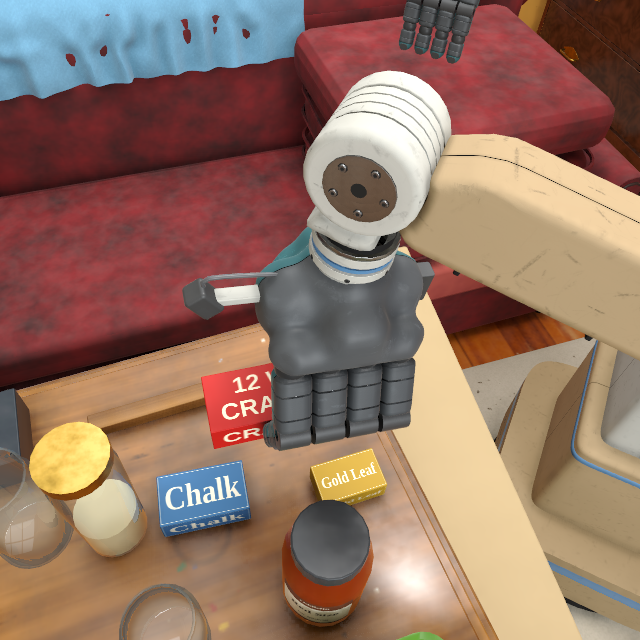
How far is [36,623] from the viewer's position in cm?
62.2

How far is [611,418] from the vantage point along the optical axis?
108.5 centimetres

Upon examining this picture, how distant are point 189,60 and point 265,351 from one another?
936mm

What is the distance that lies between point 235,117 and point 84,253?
1.791 ft

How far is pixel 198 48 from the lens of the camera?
142.3 centimetres

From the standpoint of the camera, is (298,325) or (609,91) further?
(609,91)

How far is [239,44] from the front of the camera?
1449 millimetres

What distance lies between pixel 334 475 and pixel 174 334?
0.760 meters

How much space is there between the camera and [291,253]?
45.8cm

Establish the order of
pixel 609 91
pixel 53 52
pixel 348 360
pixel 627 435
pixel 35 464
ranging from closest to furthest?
pixel 348 360
pixel 35 464
pixel 627 435
pixel 53 52
pixel 609 91

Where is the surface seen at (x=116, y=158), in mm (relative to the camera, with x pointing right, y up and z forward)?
(-544, 432, 1590)

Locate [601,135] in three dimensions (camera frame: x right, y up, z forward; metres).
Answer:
(0.625, 0.410, 1.320)

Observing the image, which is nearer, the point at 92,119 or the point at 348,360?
the point at 348,360

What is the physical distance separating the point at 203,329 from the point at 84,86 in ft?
2.122

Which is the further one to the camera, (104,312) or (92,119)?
(92,119)

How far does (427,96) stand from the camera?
334mm

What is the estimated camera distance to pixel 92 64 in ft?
4.479

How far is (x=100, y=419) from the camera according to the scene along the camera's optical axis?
746mm

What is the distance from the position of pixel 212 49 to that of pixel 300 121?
0.336 m

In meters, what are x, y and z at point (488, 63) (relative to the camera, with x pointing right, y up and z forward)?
(0.383, 0.583, 1.351)

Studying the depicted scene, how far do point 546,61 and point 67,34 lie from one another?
1.078 metres

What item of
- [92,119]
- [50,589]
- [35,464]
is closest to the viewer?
[35,464]

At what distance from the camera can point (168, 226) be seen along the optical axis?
1504mm
